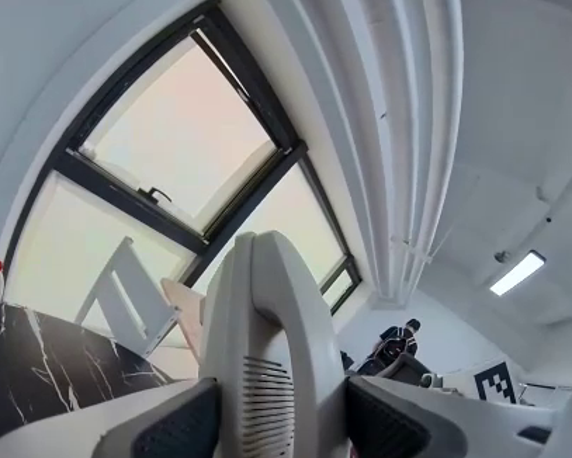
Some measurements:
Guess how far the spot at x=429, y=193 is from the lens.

That's 1.119 m.

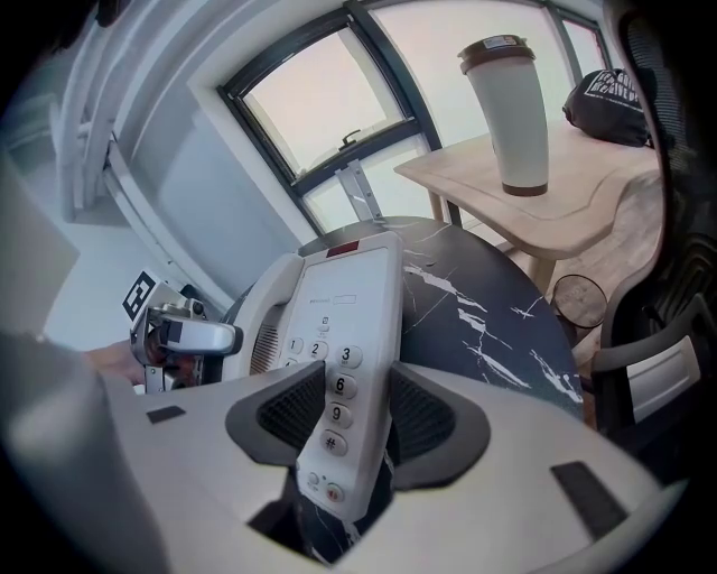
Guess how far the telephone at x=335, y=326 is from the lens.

That's 0.114 m.

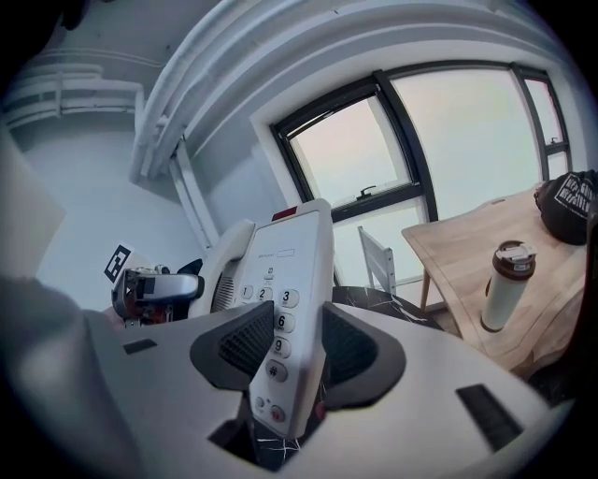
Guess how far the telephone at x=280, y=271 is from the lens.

That's 0.116 m.

